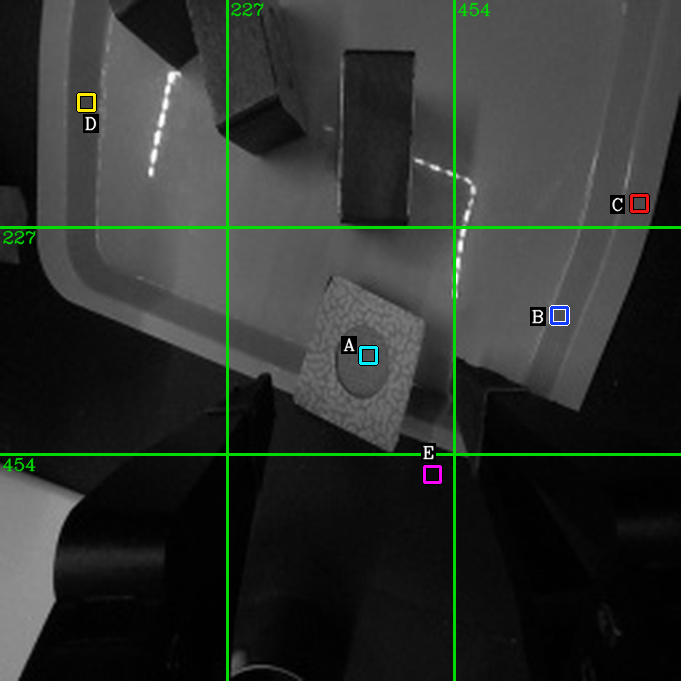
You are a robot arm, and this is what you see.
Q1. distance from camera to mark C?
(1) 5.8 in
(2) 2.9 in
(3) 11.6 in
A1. 1

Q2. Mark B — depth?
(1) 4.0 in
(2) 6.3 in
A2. 2

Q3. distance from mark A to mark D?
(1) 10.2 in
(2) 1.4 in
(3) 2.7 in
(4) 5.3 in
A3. 4

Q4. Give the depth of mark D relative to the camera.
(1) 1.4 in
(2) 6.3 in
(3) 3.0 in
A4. 2

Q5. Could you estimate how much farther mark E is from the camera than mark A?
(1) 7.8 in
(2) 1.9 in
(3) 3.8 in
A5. 2

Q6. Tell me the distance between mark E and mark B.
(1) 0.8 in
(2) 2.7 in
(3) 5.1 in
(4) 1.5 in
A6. 2

